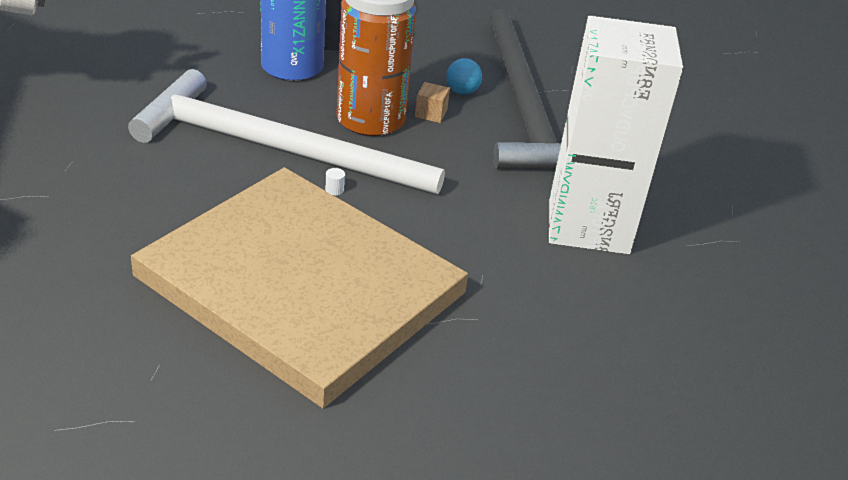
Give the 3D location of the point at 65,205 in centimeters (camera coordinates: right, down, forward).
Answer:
(-32.8, -3.2, 94.4)

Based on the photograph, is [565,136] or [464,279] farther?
[565,136]

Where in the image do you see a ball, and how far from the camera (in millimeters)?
(464, 76), 1133 millimeters

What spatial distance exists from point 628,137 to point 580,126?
0.139 ft

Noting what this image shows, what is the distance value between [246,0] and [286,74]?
8.04 inches

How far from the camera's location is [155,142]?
103.4 centimetres

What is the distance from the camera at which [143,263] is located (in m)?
0.858

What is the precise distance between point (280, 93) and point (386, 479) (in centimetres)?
52.7

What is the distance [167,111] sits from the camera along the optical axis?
1043 millimetres

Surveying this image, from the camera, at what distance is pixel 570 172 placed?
914 mm

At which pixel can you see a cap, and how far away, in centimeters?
[335, 181], 98.3 centimeters

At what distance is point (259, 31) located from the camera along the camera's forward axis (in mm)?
1230

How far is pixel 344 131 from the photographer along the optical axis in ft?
3.546

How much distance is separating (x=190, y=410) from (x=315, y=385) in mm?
95

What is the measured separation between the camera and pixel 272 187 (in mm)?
955

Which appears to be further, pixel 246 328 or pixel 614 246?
pixel 614 246

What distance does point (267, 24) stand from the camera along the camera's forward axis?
111.0 cm

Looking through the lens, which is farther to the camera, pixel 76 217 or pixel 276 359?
pixel 76 217

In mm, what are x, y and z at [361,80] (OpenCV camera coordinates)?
(-62, -159, 1032)
